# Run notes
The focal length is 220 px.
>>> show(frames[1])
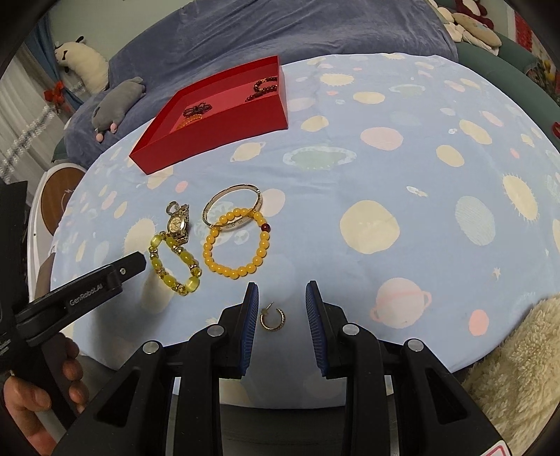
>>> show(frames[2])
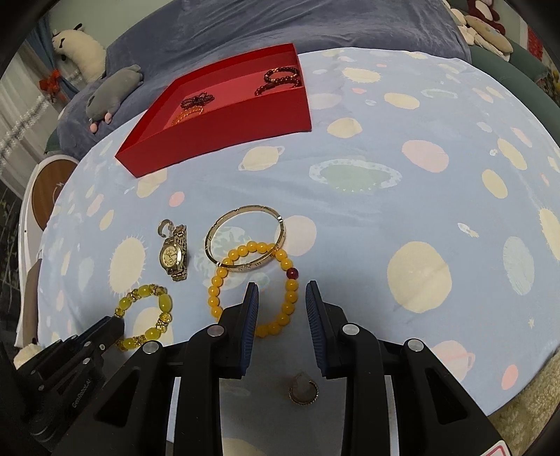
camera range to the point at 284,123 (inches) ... 7.5
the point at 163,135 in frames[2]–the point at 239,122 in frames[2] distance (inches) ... 3.4
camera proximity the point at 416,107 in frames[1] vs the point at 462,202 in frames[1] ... point at 462,202 in frames[1]
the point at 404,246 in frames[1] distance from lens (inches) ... 5.5
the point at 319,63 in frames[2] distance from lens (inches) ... 11.6
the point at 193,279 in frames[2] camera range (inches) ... 6.0
